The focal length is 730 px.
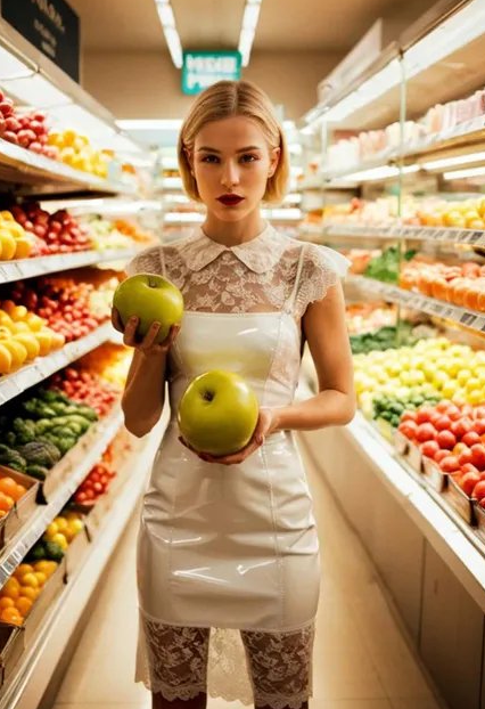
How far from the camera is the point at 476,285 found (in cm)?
323

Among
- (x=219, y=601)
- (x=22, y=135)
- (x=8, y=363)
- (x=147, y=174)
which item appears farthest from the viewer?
(x=147, y=174)

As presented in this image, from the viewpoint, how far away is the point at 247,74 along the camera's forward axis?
9.62m

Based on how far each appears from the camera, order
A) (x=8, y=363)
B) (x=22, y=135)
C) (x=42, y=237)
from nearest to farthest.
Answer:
(x=8, y=363) < (x=22, y=135) < (x=42, y=237)

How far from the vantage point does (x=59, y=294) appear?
4.13 metres

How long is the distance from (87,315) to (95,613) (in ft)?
5.19

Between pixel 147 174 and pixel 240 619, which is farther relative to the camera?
pixel 147 174

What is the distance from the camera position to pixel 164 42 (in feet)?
29.8

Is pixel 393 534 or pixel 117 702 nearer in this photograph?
pixel 117 702

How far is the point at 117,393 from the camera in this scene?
14.7ft

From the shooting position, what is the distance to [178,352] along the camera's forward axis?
172 centimetres

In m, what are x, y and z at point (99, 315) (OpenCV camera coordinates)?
(-0.83, -0.23, 4.25)

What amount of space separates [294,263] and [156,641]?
3.12 ft

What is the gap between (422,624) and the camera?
2.96 metres

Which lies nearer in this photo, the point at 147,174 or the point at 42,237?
the point at 42,237

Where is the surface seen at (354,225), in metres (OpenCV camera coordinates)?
(0.85, -0.98, 5.61)

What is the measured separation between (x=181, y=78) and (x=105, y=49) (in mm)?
1013

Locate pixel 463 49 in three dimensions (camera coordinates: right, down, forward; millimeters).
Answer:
(1094, -1505, 3658)

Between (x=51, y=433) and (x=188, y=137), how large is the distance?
188cm

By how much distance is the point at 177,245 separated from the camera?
1.86m

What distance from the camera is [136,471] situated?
469 cm

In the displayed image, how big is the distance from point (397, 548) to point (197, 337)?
6.90 feet

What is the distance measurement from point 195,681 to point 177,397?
0.67 metres
